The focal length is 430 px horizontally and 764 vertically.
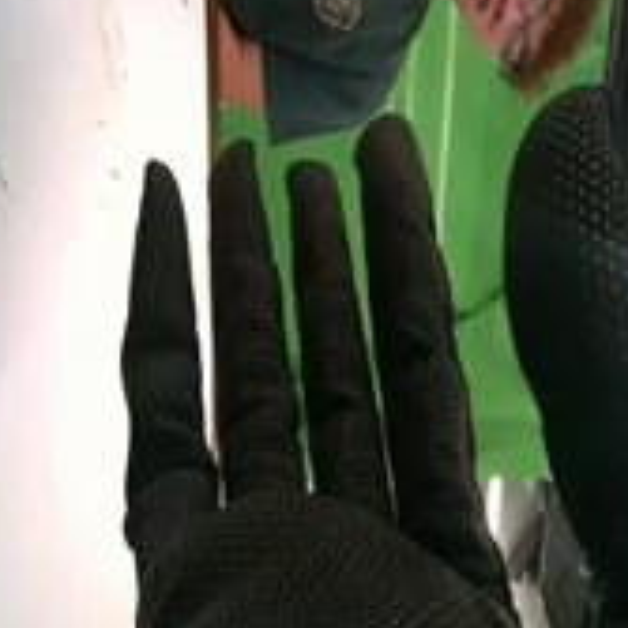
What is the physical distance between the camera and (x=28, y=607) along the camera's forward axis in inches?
7.74

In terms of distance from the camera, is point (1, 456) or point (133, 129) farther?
point (133, 129)

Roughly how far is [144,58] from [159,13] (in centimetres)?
3.6

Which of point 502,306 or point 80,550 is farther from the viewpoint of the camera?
point 502,306

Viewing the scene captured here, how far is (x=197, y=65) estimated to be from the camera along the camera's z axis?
415 millimetres

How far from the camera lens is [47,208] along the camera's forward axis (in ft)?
0.663

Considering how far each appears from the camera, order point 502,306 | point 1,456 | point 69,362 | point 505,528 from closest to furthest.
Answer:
point 1,456, point 69,362, point 502,306, point 505,528

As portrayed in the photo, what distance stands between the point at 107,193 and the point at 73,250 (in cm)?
3.8

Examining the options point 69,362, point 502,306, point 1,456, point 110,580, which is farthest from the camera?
point 502,306

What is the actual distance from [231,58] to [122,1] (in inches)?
21.51

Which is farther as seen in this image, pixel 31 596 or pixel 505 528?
pixel 505 528

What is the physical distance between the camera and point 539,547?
337.7 cm

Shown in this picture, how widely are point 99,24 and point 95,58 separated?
0.013 metres

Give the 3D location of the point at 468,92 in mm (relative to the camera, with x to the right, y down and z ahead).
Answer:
(510, -414, 1396)

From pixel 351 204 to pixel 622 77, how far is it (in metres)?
2.204

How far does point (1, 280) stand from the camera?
17.6 cm

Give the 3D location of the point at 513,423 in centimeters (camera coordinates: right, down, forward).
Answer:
(73.7, 22.7, 157.4)

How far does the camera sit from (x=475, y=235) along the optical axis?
146.7 centimetres

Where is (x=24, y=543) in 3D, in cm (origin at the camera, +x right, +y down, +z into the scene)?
(-13.2, 5.9, 19.3)

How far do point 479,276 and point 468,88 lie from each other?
0.364 meters

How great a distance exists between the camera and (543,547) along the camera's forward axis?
3297 mm

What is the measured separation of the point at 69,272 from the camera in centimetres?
22.1

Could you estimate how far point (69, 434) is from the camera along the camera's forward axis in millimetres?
225
